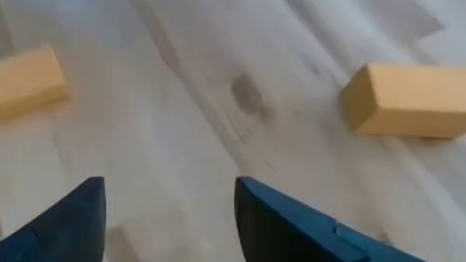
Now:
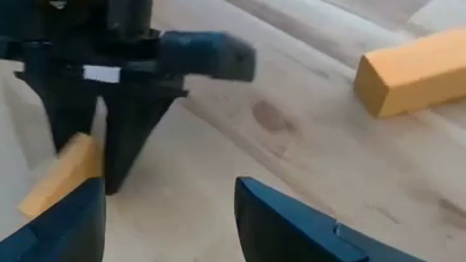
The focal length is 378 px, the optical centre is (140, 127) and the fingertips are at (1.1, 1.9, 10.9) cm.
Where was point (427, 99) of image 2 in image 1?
[406, 131]
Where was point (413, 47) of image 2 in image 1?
[414, 74]
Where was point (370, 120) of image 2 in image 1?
[344, 133]
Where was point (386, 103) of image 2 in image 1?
[368, 121]
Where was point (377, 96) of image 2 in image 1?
[362, 111]
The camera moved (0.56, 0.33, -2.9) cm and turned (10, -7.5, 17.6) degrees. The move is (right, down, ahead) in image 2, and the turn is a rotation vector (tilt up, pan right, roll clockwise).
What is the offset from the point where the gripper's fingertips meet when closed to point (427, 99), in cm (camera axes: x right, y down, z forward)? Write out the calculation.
Match in image 1: (406, 131)
Lens distortion: small
With the camera's turn undone = (406, 131) rotated by (-10, 7.5, -17.6) degrees = (484, 103)
Parallax in x = 484 - 427 = 57 px
Pixels from centre = 484 - 140 = 344 px
Depth = (focal length * move right - pixels from centre * move ahead) / parallax = (378 * 0.56 - 344 * (-2.9)) / 57 = (211.68 - (-997.6)) / 57 = 1209.28 / 57 = 21.2 cm
Right of the camera ~ 16.3 cm
Down from the camera ~ -1.6 cm
Offset = (right, down, depth) - fingertips = (16.3, -1.6, 21.2) - (1.1, 1.9, 10.9) = (15.2, -3.5, 10.3) cm
If I closed now, would that point be between the fingertips? no
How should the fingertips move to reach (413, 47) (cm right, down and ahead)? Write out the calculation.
Match in image 1: (414, 74)
Lens distortion: small
With the camera's turn undone = (414, 74) rotated by (-10, 7.5, -17.6) degrees = (465, 43)
Parallax in x = 465 - 413 = 52 px
Pixels from centre = 465 - 140 = 325 px
Depth = (focal length * move right - pixels from centre * move ahead) / parallax = (378 * 0.56 - 325 * (-2.9)) / 52 = (211.68 - (-942.5)) / 52 = 1154.18 / 52 = 22.2 cm
Right of the camera = (x - centre x) * depth / focal length = (413 - 140) * 22.2 / 378 = 16.0 cm
Down from the camera = (y - centre y) * depth / focal length = (47 - 127) * 22.2 / 378 = -4.7 cm
Offset = (right, down, depth) - fingertips = (16.0, -4.7, 22.2) - (1.1, 1.9, 10.9) = (14.9, -6.6, 11.3) cm
If I closed now, would that point be between the fingertips? no
